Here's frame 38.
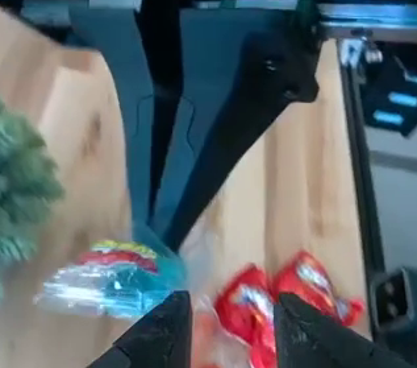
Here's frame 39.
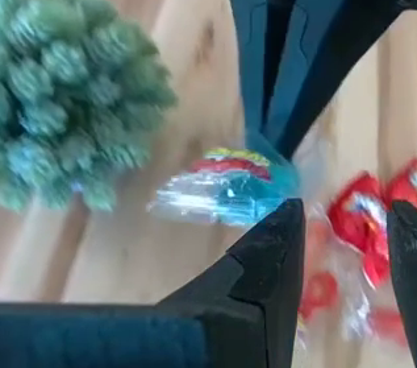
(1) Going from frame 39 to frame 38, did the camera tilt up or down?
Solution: up
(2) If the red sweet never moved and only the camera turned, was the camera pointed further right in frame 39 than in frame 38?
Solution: no
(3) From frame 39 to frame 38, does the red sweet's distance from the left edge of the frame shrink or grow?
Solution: shrink
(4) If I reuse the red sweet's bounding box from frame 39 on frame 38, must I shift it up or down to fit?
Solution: down
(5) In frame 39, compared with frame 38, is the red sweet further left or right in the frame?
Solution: right
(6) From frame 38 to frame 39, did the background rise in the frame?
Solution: yes
